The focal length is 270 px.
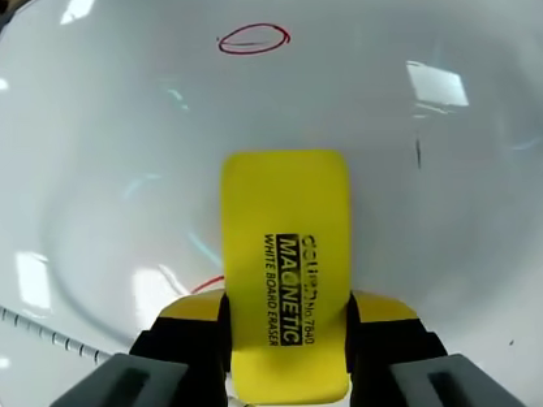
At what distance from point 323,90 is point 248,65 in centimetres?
4.4

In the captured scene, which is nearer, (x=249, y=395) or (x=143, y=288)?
(x=249, y=395)

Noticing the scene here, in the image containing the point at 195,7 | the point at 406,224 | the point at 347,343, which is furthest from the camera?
the point at 195,7

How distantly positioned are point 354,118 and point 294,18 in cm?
7.5

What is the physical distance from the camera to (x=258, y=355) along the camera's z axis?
9.3 centimetres

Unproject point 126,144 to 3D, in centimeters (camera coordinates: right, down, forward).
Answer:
(-8.3, -3.1, 13.8)

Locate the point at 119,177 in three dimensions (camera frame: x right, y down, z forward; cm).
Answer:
(-8.6, -1.3, 13.7)

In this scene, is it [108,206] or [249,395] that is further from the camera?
[108,206]

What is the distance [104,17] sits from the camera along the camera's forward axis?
15.2cm

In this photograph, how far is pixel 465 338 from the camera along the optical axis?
0.372 ft

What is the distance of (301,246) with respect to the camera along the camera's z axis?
9.3 cm

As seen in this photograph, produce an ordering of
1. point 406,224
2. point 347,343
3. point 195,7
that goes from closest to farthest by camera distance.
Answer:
1. point 347,343
2. point 406,224
3. point 195,7

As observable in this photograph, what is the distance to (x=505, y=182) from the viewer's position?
11.9 cm

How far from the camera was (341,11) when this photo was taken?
0.136 m

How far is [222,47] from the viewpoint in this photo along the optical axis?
0.139 m

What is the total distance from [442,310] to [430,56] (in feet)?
0.486

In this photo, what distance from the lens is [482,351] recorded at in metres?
0.111

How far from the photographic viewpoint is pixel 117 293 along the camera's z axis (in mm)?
131

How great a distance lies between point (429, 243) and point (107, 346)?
0.190m

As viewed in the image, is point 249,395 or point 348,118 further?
point 348,118

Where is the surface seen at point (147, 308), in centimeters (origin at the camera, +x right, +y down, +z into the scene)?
(-6.6, 5.7, 12.9)

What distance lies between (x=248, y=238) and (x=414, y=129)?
10.3cm

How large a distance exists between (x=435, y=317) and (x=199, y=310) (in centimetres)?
11.6
